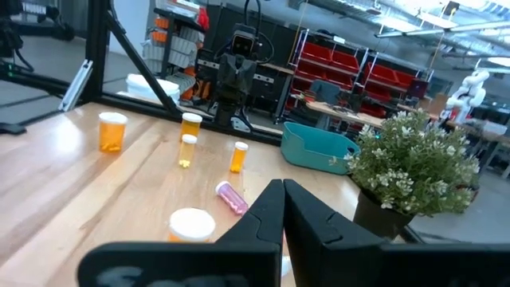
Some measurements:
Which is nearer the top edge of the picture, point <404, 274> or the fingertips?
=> the fingertips
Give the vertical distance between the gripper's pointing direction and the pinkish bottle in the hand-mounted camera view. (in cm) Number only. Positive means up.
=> -16.4
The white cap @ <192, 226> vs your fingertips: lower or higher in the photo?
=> lower
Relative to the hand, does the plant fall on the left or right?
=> right
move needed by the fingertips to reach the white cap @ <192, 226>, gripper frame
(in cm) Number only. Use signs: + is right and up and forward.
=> -7.3, -10.8, +11.3
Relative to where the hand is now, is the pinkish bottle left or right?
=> left
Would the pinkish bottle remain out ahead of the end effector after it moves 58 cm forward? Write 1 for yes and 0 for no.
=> 0
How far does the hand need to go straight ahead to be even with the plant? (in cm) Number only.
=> 22.3
